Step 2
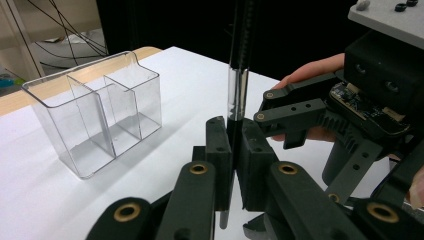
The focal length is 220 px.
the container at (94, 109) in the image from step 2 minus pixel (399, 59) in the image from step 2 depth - 11.9 cm.
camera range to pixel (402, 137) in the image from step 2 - 11.6 cm.
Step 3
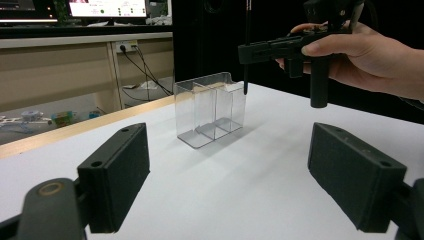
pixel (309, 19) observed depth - 29.5 cm.
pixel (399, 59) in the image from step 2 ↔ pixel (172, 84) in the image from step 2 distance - 36.8 cm.
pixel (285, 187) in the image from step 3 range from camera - 29.4 cm.
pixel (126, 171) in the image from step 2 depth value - 26.1 cm.
